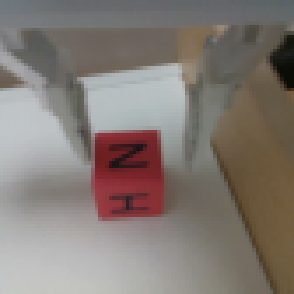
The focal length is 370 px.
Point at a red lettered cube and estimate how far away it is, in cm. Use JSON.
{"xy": [131, 176], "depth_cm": 17.9}
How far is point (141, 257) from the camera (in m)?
0.192
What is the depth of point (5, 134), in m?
0.242
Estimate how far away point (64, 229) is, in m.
0.201
